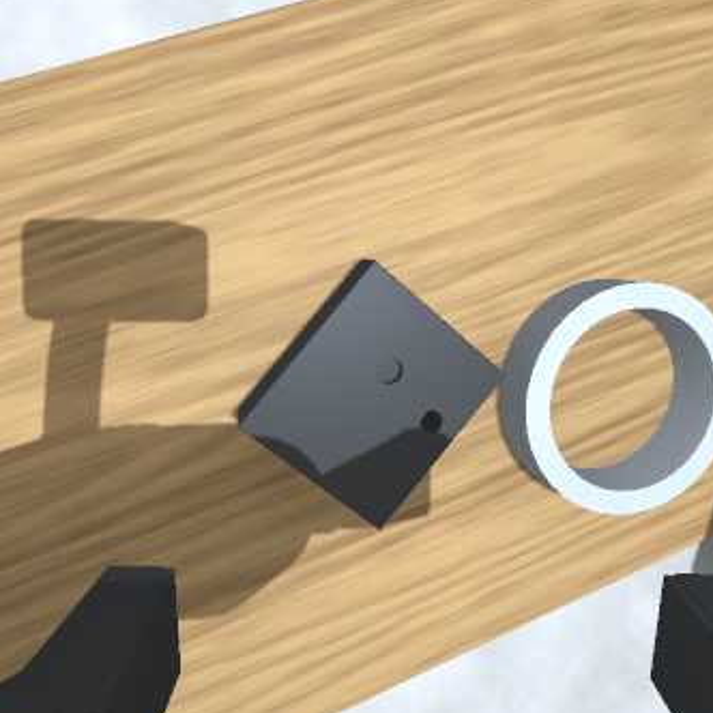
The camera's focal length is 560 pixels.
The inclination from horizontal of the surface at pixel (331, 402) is 0°.
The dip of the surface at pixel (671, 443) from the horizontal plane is 90°.
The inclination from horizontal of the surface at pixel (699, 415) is 89°.
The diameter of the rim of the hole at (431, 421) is 9 mm.
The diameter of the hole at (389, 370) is 10 mm.
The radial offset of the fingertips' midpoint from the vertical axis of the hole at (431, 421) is 40 mm.
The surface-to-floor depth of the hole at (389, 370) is 4 mm.
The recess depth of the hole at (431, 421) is 17 mm.
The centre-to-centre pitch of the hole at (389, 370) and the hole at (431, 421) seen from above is 26 mm.
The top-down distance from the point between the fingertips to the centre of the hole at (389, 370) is 30 mm.
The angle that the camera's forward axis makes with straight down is 16°.
